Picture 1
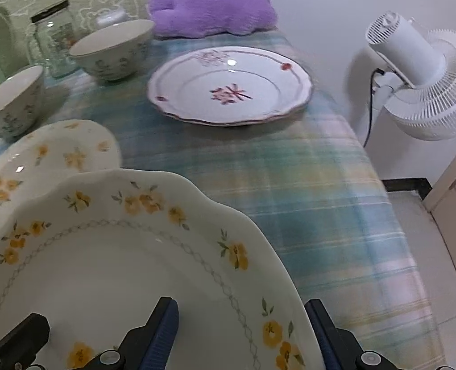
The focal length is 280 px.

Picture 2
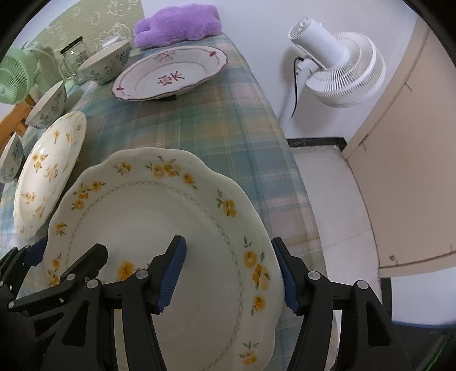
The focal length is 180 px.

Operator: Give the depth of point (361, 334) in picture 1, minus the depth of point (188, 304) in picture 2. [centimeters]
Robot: 4.5 cm
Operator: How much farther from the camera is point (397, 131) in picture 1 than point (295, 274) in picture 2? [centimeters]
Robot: 74.4 cm
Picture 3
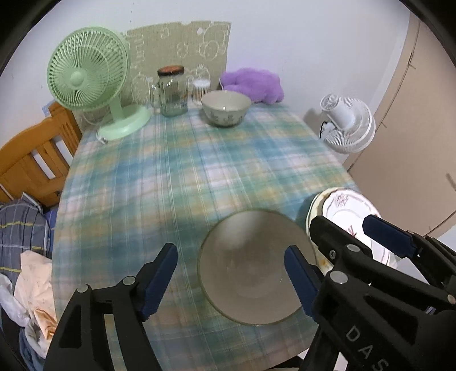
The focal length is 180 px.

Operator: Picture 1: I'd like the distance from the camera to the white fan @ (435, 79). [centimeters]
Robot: 40.3 cm
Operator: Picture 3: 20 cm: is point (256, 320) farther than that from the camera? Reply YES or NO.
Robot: NO
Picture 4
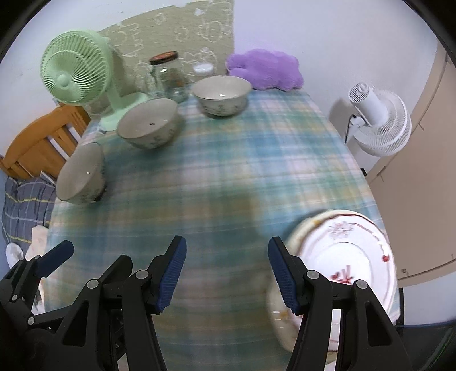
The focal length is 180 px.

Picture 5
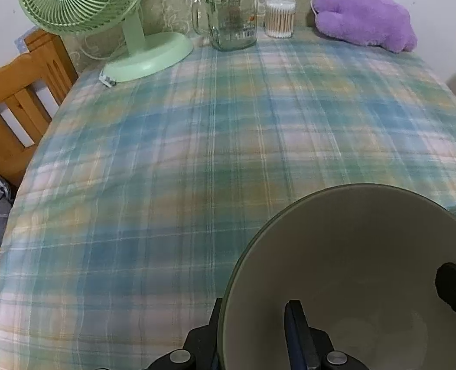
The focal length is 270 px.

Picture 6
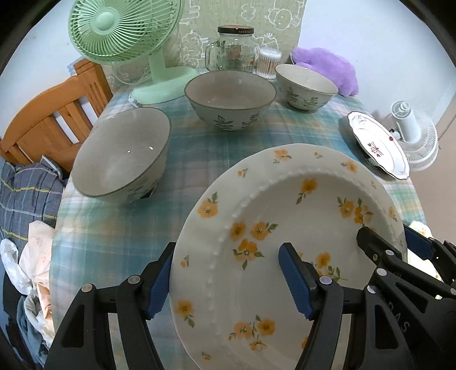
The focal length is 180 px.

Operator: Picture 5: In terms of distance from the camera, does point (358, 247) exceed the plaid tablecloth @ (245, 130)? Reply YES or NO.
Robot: NO
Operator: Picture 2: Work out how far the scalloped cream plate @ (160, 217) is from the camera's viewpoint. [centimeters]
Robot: 12.7 cm
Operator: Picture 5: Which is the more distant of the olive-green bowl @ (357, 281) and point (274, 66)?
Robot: Point (274, 66)
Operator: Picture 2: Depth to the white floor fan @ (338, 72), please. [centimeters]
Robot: 30.3 cm
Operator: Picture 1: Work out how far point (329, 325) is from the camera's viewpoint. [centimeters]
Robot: 8.4 cm
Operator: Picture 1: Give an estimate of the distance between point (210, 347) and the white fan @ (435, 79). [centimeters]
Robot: 59.1 cm
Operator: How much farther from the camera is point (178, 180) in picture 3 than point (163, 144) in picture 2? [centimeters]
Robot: 14.5 cm
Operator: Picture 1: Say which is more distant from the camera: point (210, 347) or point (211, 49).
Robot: Point (211, 49)
